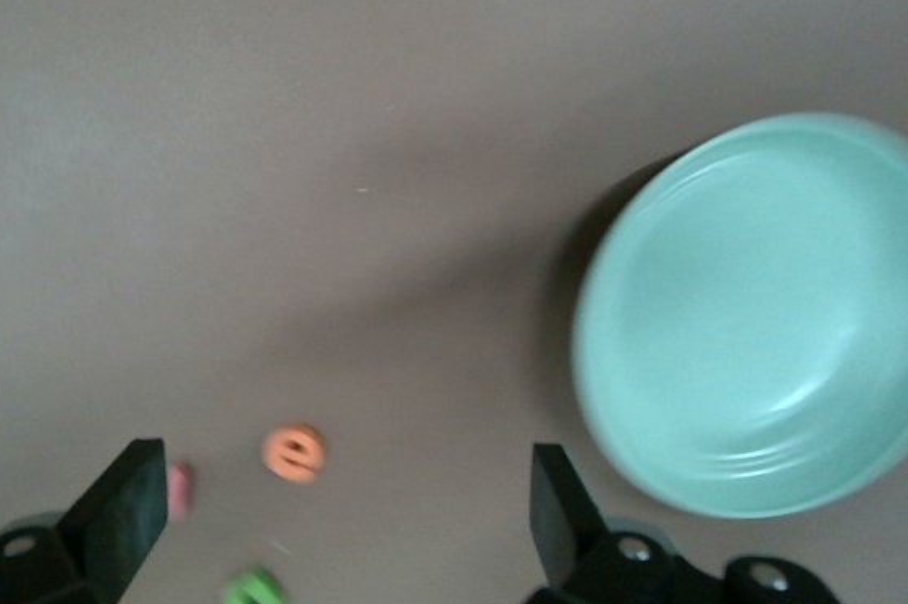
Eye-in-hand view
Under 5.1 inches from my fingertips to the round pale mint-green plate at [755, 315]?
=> No.
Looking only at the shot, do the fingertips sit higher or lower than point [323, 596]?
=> Higher.
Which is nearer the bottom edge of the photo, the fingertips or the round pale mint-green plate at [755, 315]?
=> The fingertips.
